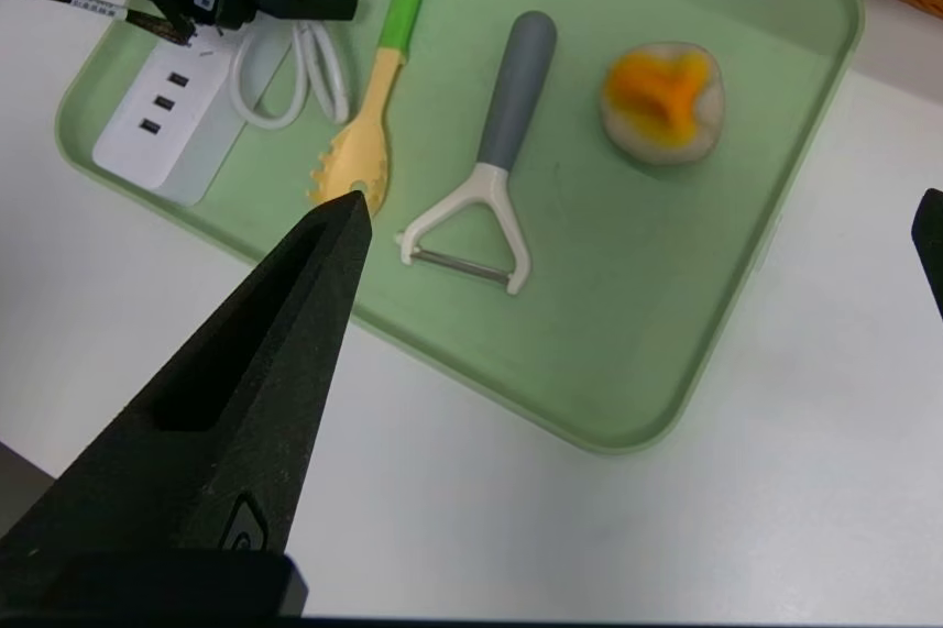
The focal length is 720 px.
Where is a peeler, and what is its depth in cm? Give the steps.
Location: (530, 48)
Edge pixels: (459, 270), (535, 11)
Size in the image = √((535 - 459)² + (270 - 11)²) = 270 px
Actual size ≈ 13.7 cm
Depth = focal length · actual size / size in the image = 720 · 13.7 / 270 = 36.5 cm
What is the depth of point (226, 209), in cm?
38.3
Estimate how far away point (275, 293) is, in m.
0.094
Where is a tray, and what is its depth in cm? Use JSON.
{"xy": [584, 351], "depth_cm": 34.1}
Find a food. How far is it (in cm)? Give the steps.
Location: (662, 92)
Edge pixels: (601, 103), (724, 103)
Size in the image = 724 - 601 = 123 px
Actual size ≈ 5.7 cm
Depth = focal length · actual size / size in the image = 720 · 5.7 / 123 = 33.4 cm
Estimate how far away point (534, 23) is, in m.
0.361
